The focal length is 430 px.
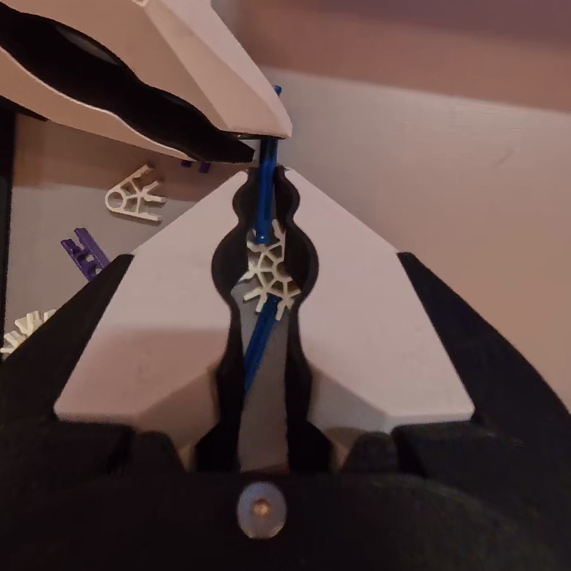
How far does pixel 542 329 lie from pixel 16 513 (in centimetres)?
16.1

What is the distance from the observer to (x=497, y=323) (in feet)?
0.53

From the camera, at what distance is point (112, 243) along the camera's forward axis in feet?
0.57

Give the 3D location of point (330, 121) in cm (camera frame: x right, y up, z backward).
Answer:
(1.6, 6.3, -15.4)

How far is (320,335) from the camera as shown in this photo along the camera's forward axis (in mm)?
79

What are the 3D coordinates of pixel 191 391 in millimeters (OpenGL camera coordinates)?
(-15, -15, -70)

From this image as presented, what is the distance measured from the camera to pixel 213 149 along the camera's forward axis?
5.34 inches

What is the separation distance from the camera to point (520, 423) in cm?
6.9

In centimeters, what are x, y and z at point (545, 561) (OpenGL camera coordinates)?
(2.7, -2.8, -5.3)

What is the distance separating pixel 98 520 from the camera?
0.05 m

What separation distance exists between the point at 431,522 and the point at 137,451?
38 millimetres

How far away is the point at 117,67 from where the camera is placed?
0.385ft

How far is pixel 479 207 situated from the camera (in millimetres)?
155

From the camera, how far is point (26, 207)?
17.5cm
